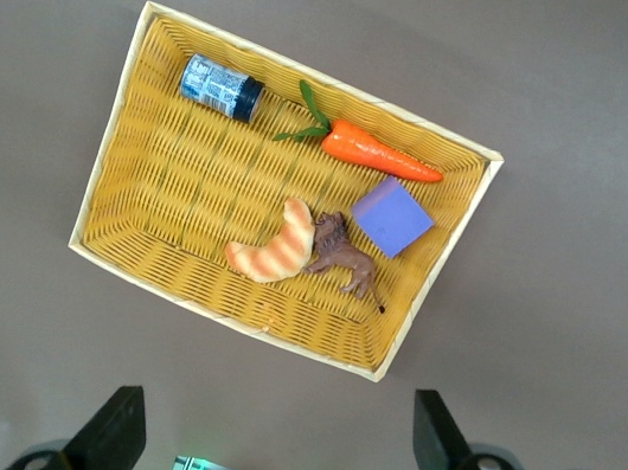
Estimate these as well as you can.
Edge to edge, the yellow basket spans 382 millimetres.
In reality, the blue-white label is 58 millimetres wide.
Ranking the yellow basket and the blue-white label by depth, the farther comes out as the yellow basket.
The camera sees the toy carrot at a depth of 494 millimetres.
